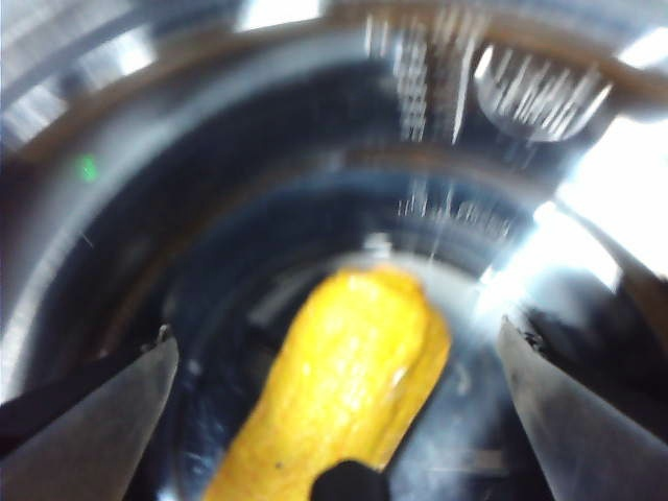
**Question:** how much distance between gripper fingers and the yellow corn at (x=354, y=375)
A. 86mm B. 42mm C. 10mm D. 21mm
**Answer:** D

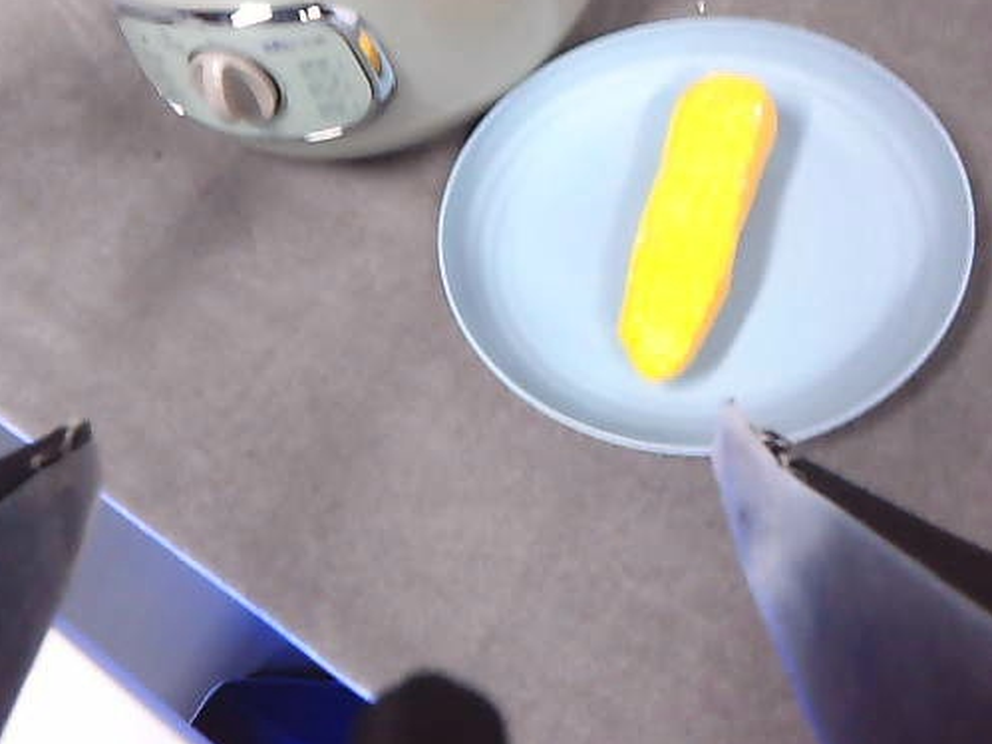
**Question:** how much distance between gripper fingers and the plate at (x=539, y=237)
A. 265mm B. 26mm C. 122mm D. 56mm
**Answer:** A

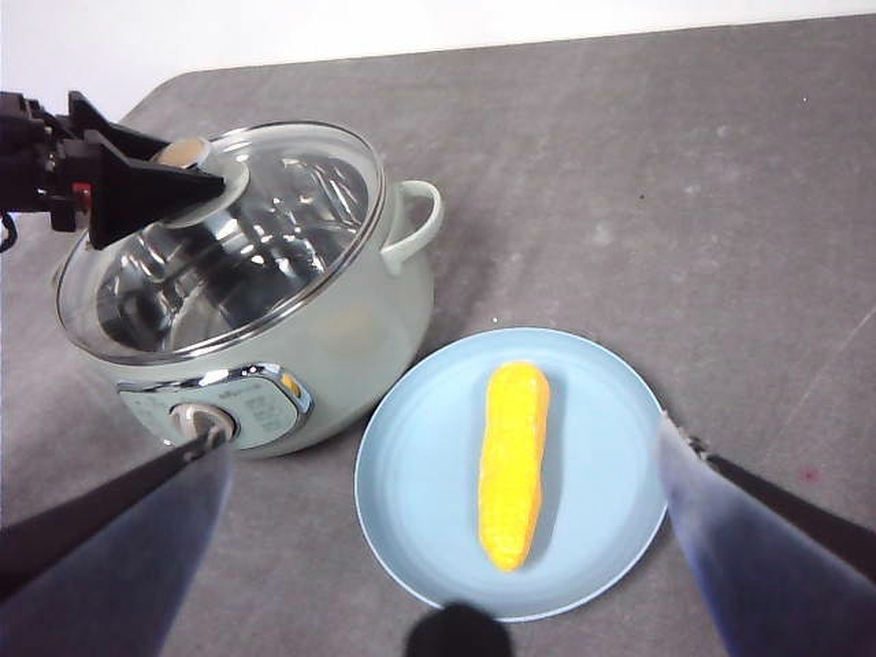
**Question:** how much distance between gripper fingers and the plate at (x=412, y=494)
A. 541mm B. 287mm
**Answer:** B

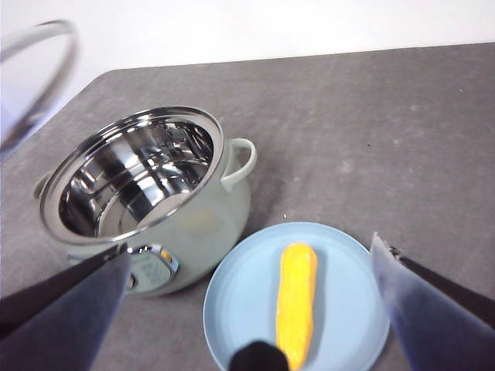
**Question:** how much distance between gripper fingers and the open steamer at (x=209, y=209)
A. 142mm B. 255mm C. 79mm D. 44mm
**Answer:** B

